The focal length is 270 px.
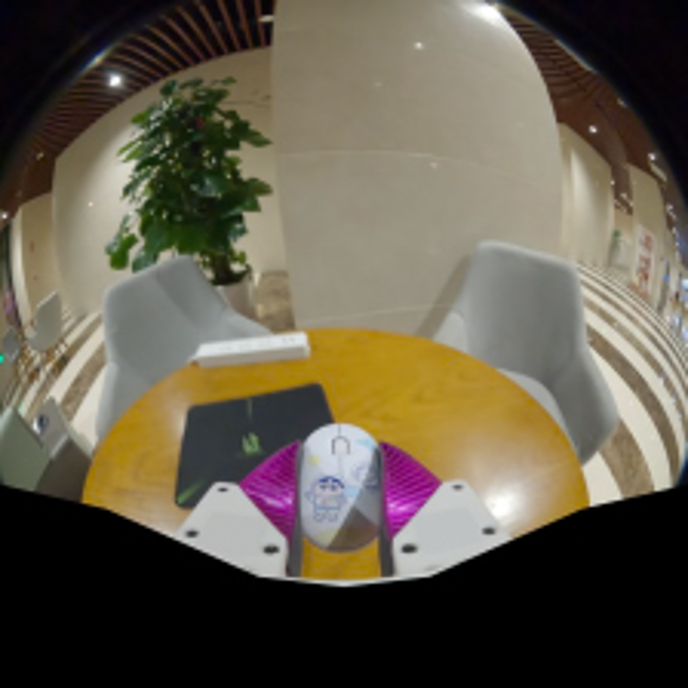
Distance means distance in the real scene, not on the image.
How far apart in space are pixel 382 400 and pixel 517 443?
0.748 ft

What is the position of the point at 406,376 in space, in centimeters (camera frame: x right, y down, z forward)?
(11.0, 5.8, 46.3)

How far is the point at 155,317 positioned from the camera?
899mm

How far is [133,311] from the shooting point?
0.83 meters

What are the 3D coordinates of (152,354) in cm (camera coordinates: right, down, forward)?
(-78.7, 4.8, 89.1)

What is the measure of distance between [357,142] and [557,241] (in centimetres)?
118.2

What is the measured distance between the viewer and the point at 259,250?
11.325ft

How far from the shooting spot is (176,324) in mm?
965

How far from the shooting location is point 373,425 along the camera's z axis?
0.38 meters

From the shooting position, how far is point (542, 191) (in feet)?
2.87

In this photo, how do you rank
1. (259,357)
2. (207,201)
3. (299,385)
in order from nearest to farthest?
(299,385) → (259,357) → (207,201)

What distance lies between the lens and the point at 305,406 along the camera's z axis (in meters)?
0.41

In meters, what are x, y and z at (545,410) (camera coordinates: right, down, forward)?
(0.348, 0.116, 0.357)

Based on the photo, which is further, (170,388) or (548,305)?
(548,305)

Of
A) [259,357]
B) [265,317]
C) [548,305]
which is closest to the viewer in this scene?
[259,357]

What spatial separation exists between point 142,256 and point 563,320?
6.170ft

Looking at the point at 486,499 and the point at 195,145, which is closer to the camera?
the point at 486,499

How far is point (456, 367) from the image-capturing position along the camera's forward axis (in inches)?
18.60

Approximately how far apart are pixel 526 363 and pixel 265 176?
3.50 metres

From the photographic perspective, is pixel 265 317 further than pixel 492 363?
Yes

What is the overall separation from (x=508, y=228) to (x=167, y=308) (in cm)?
152.0

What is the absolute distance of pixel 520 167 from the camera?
802 mm

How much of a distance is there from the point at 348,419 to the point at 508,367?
0.86 m
